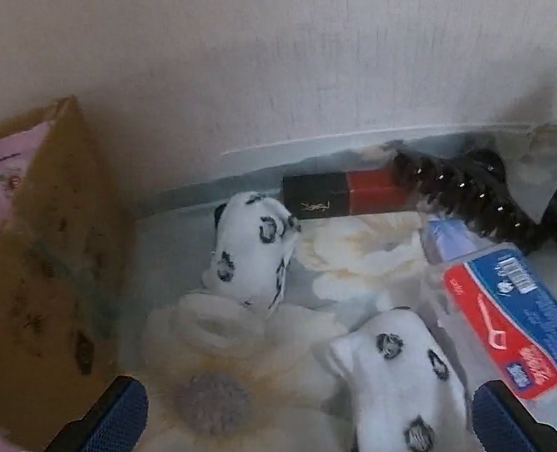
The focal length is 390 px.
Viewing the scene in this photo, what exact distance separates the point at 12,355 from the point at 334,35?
0.753 feet

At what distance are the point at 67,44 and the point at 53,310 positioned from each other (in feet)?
0.510

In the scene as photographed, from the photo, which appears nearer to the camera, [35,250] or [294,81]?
[35,250]

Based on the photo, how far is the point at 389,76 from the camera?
23.4 centimetres

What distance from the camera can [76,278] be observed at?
180 millimetres

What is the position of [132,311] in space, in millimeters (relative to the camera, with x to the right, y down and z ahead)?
(-88, 48, 216)

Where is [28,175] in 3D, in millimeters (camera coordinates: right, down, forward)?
(-113, -28, 150)

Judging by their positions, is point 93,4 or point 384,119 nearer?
point 93,4

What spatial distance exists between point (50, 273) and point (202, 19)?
156 millimetres

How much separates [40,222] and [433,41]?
0.244 metres

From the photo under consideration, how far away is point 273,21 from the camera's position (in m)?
0.206

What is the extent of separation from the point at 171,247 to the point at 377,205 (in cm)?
13.7

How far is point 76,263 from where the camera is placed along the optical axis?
0.600ft

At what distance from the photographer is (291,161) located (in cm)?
26.5

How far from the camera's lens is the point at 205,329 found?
196 millimetres

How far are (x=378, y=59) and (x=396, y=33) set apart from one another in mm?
21

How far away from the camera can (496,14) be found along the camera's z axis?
204 millimetres

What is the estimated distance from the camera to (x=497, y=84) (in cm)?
24.0

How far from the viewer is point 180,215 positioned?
0.907 ft

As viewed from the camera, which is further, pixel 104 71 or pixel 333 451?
pixel 104 71

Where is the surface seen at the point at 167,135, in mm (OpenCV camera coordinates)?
(-72, -61, 244)
